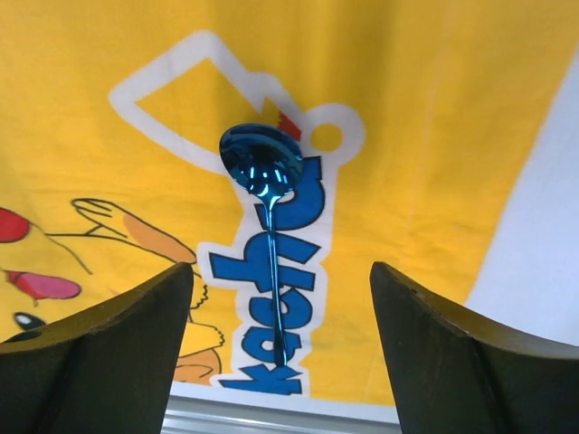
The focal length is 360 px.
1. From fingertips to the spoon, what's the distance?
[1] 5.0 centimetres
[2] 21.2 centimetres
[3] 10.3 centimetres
[1]
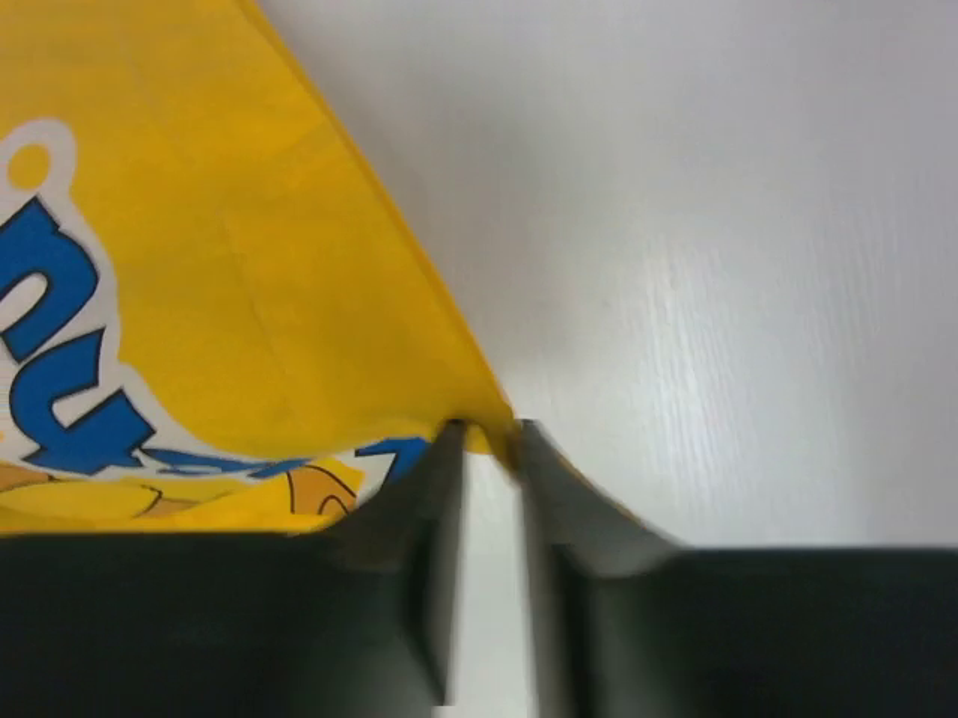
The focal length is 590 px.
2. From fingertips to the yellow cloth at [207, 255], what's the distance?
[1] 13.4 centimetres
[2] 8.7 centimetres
[1]
